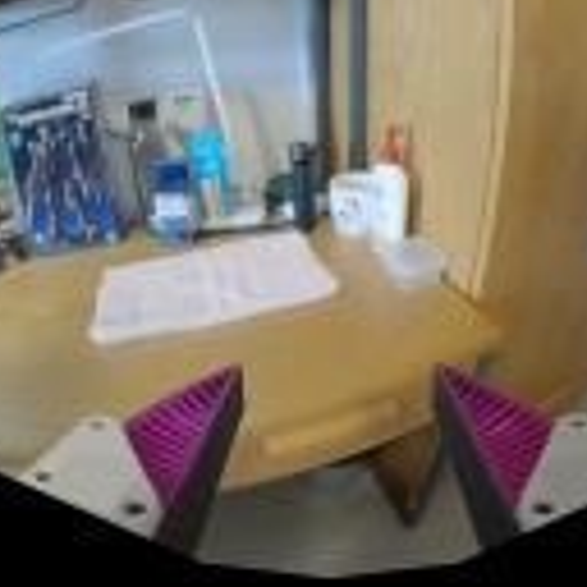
wooden desk position in the image:
x=94, y=373
lens-to-spot at pixel x=451, y=181 distance:
0.504 meters
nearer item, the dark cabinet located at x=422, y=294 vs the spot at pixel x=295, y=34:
no dark cabinet in this image
farther from viewpoint the spot at pixel x=304, y=350 vs the spot at pixel x=566, y=291:
the spot at pixel x=566, y=291
